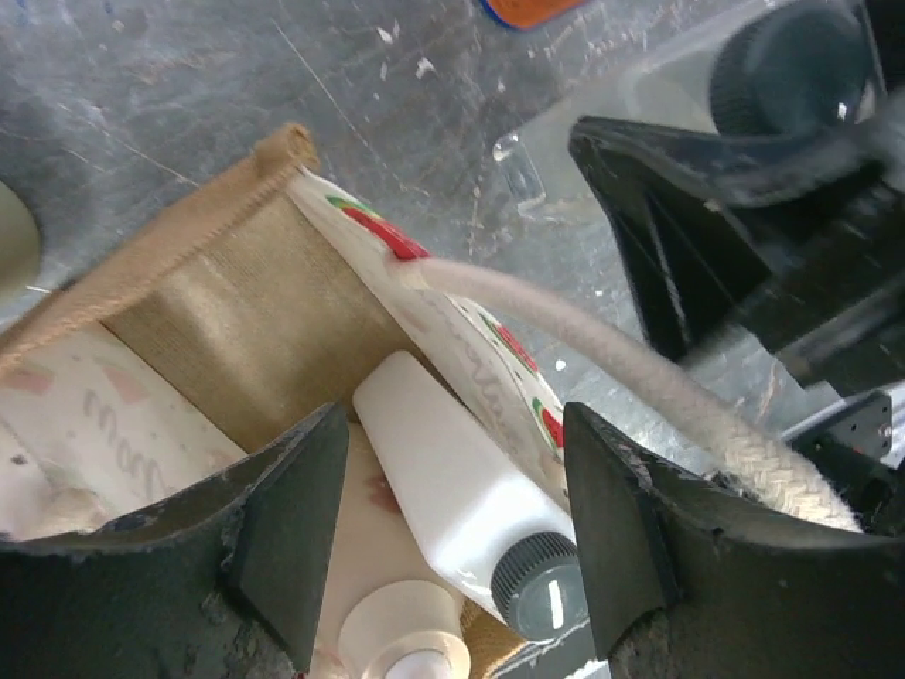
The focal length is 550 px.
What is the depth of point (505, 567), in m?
0.18
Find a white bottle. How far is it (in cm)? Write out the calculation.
Position in the image: (441, 488)
Edge pixels: (423, 554), (510, 460)
Apparent span = √((510 − 423)² + (554 − 460)²) = 128 px
Physical span ≈ 4.3 cm
Distance = focal length × physical span ÷ apparent span = 550 × 4.3 ÷ 128 = 18.5 cm
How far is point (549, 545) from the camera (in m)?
0.19
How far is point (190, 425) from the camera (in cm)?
28.0
